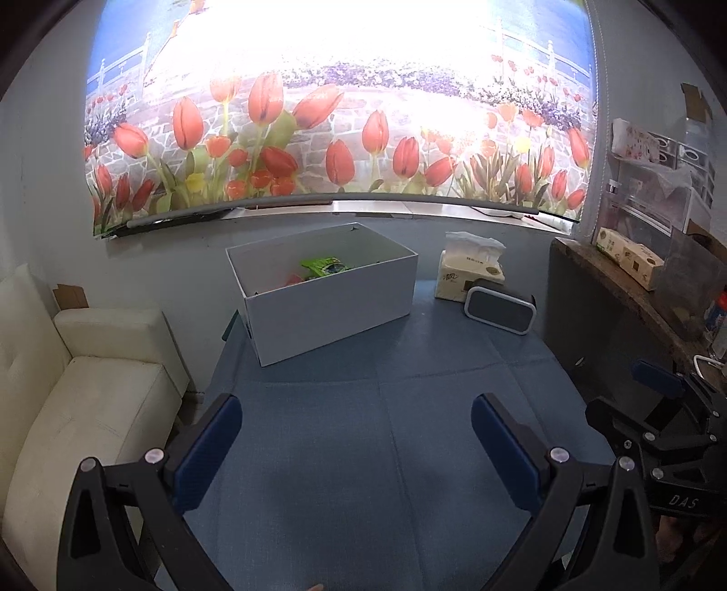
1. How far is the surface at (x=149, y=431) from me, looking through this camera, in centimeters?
59.3 cm.
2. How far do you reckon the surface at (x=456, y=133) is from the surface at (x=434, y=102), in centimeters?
8.9 cm.
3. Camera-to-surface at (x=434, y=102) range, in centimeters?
46.1 cm.
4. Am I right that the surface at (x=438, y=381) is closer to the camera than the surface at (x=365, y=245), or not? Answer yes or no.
Yes.
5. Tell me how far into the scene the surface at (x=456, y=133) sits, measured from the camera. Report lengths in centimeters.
50.4 cm.
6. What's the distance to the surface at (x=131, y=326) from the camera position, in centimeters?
65.3 cm.
